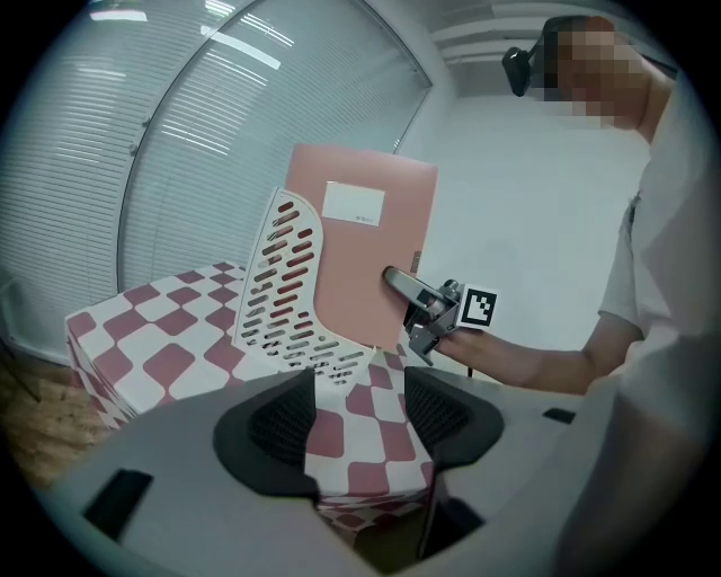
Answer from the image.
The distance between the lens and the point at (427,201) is 245 millimetres.
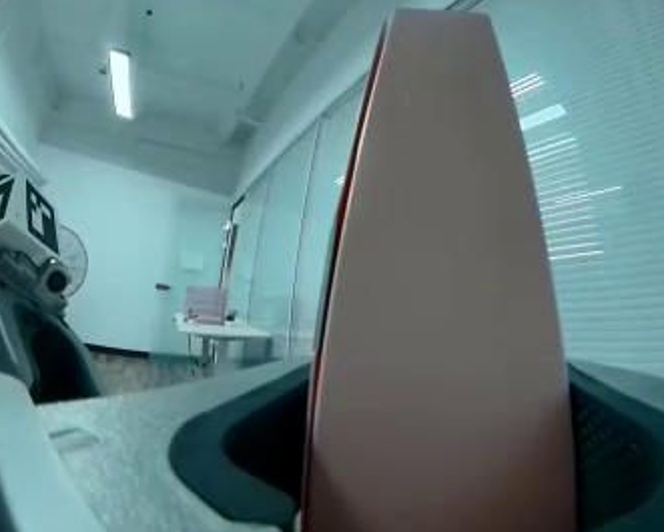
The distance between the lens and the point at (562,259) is 567 millimetres.
